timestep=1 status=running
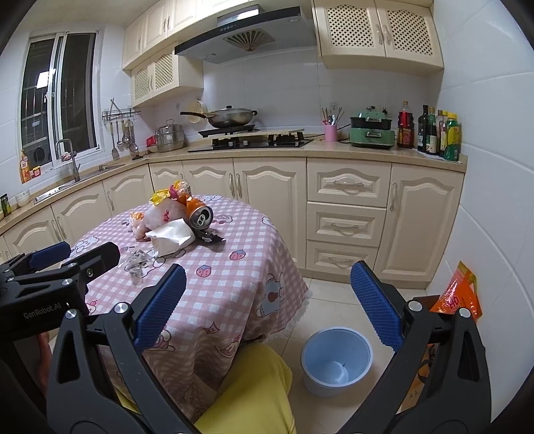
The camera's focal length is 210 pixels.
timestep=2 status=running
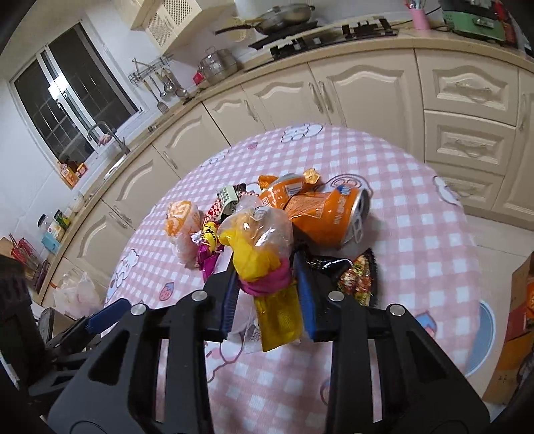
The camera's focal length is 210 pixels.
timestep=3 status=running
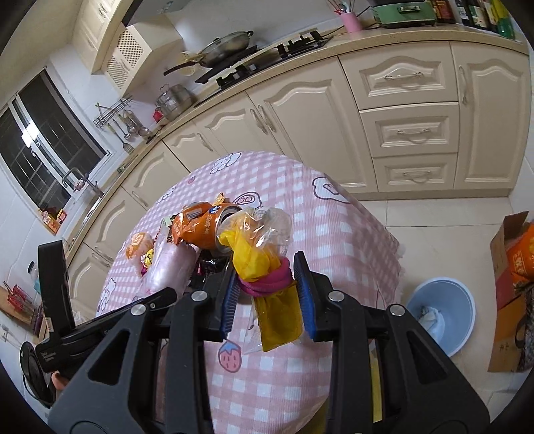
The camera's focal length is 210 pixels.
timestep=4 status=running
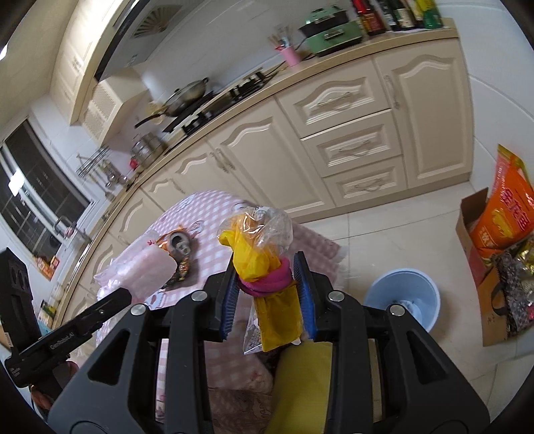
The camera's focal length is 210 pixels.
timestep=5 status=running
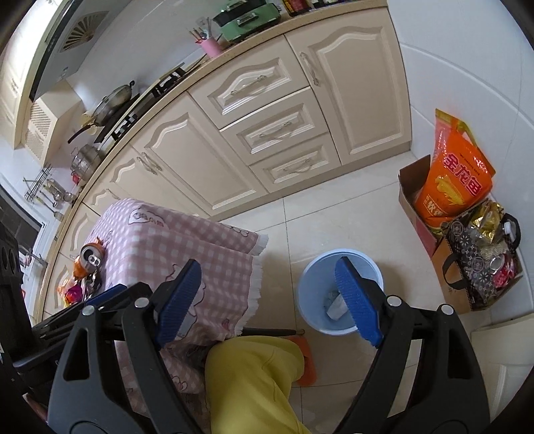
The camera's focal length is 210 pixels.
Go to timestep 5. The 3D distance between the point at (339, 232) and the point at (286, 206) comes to 331 mm.
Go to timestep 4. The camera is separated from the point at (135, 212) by 1274 mm.
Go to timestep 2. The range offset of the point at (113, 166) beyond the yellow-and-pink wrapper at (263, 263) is 1145 mm.
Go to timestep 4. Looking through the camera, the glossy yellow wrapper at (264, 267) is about 96 mm away.
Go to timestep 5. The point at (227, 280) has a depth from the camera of 370 mm.
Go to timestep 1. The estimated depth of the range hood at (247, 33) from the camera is 957 mm.
